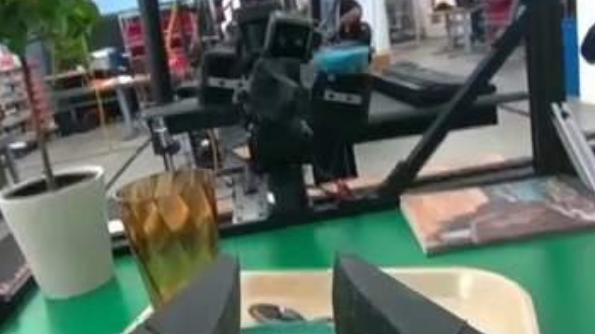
How far is the surface at x=241, y=210 from where the picture was taken? (Unit: cm)
=> approximately 88.5 centimeters
How far is the surface at x=266, y=57 from where the picture was taken? (Unit: cm)
=> approximately 62.1 centimeters
How far is the surface at x=283, y=126 from where the picture was taken? (Unit: cm)
=> approximately 76.6 centimeters
How far is the surface at x=196, y=292 from where the picture was taken? (Unit: cm)
=> approximately 8.3 centimeters
